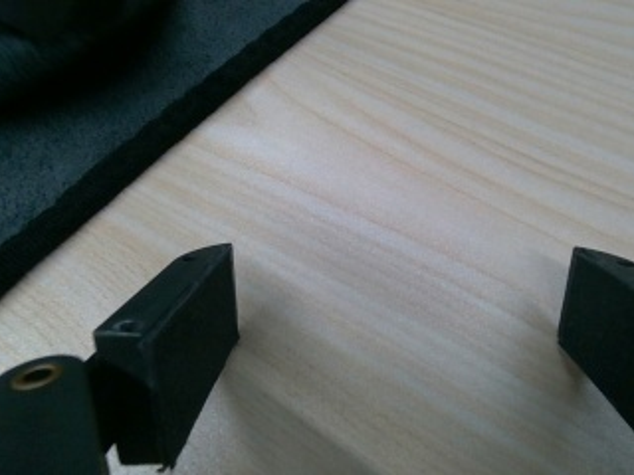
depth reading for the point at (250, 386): 10 centimetres
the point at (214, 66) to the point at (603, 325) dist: 14 centimetres
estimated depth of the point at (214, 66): 15 centimetres
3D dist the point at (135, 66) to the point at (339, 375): 12 centimetres
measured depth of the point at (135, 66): 15 centimetres
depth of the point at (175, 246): 12 centimetres
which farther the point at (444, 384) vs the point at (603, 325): the point at (444, 384)
